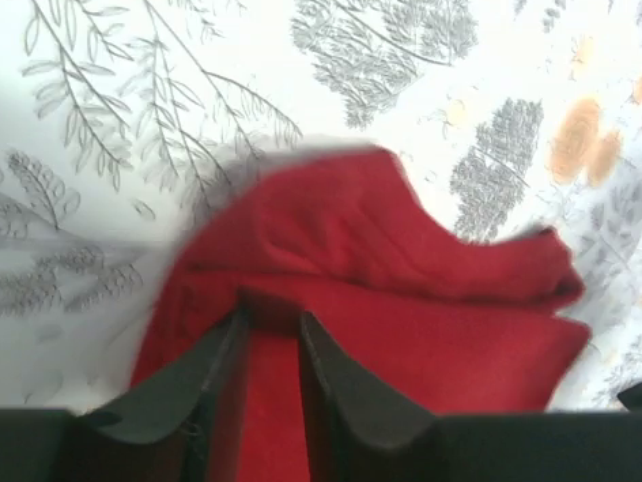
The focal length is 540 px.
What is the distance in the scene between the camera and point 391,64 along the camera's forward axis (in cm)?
15.7

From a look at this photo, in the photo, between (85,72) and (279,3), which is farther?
(279,3)

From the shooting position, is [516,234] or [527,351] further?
[527,351]

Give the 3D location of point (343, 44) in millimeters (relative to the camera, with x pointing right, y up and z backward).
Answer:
(6, 51, -142)

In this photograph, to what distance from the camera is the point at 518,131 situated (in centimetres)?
21.7

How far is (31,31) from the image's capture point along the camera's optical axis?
9.3 cm

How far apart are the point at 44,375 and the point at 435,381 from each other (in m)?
0.16

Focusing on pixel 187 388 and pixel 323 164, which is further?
pixel 323 164

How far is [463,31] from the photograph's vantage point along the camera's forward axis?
0.563 ft

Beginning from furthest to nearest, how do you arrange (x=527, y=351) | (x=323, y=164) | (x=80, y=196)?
(x=527, y=351)
(x=323, y=164)
(x=80, y=196)

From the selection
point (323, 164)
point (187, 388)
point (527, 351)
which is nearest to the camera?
point (187, 388)

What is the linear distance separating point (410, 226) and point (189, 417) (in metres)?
0.12

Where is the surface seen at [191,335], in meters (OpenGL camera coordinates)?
(-0.035, -0.025, -0.141)

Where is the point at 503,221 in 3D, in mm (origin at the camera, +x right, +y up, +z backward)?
(79, 8, -238)

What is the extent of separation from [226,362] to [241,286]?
4.4 cm

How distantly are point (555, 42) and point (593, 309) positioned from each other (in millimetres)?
223

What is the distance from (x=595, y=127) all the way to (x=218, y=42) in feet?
0.68

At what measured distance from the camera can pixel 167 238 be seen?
128 millimetres

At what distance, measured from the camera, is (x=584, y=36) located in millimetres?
221

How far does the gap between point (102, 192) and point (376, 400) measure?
73 mm

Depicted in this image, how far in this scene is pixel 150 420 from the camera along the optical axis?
0.07 meters

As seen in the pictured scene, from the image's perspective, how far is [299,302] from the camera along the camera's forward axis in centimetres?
16.0

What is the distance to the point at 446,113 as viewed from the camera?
18.2cm
